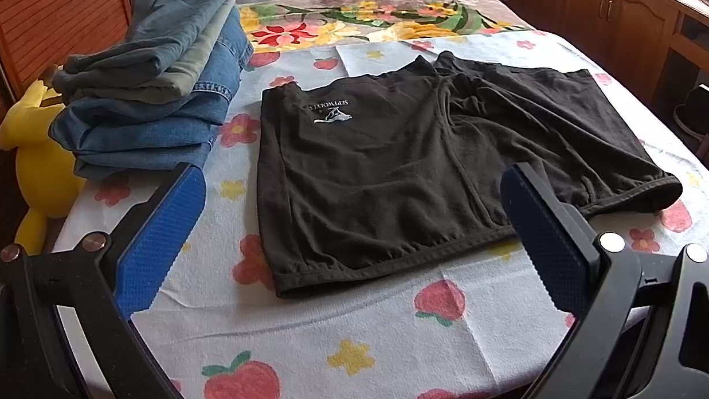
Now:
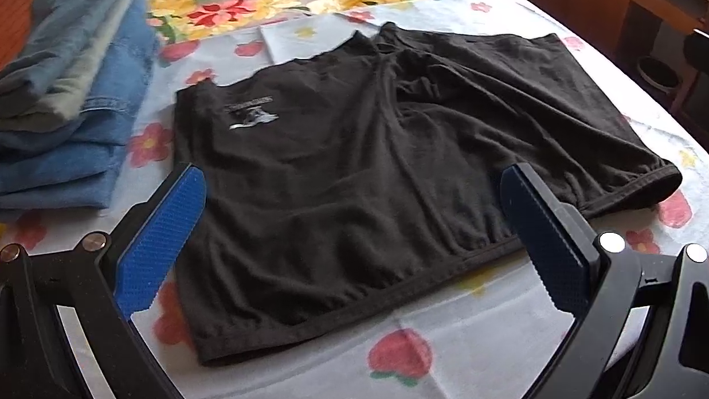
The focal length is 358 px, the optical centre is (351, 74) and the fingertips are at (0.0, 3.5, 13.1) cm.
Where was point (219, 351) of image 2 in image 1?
[297, 283]
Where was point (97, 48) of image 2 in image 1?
[207, 42]
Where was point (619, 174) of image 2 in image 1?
[627, 181]
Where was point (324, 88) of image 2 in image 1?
[392, 98]
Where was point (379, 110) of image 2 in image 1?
[436, 118]
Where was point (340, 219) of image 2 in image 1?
[402, 193]
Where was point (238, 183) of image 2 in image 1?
[319, 164]
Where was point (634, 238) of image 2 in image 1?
[636, 235]
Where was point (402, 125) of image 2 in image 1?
[454, 131]
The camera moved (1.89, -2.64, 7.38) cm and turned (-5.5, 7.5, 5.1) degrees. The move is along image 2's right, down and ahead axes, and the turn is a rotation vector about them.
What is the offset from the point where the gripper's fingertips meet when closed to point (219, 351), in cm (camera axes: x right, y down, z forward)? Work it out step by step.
In image 1: (297, 283)
Lens distortion: too large to triangulate
Depth by eye ≈ 14.3 cm
Right of the camera ≈ -7.3 cm
Down from the camera ≈ 15.3 cm
Offset = (right, down, depth) − fingertips = (-7.3, 15.3, 14.3) − (0.0, 3.5, 13.1) = (-7.3, 11.8, 1.2) cm
Would the fingertips close on that exact spot? no
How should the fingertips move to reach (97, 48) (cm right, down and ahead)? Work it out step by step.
In image 1: (207, 42)
Lens distortion: too large to triangulate
Depth by eye ≈ 24.4 cm
Right of the camera ≈ -21.3 cm
Down from the camera ≈ -2.2 cm
Offset = (right, down, depth) − fingertips = (-21.3, -2.2, 24.4) − (0.0, 3.5, 13.1) = (-21.3, -5.7, 11.3) cm
Would the fingertips close on that exact spot? no
